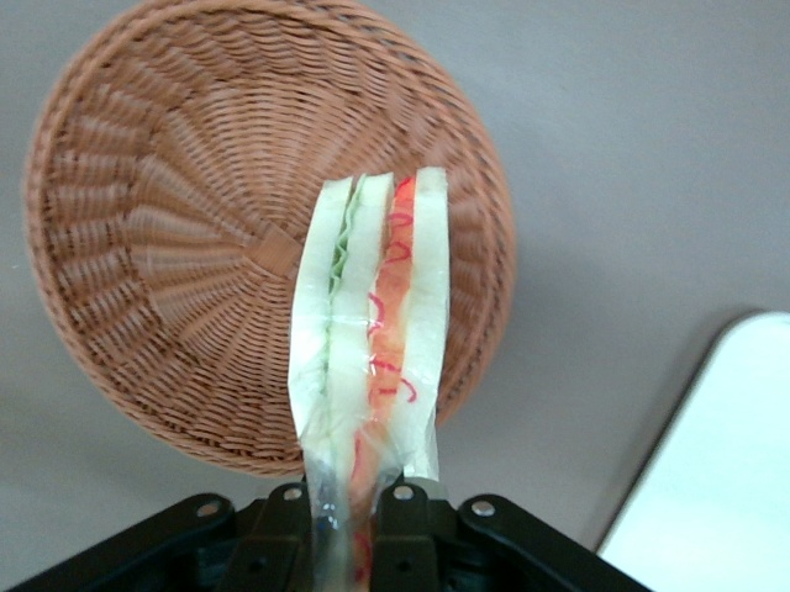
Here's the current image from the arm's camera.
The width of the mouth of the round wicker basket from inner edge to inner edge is 27.0 centimeters.
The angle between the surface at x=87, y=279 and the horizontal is 61 deg.
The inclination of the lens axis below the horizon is 73 deg.
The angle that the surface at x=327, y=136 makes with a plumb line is 85 deg.
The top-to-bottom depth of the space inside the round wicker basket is 4.5 centimeters.
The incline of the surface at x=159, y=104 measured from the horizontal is 54 deg.
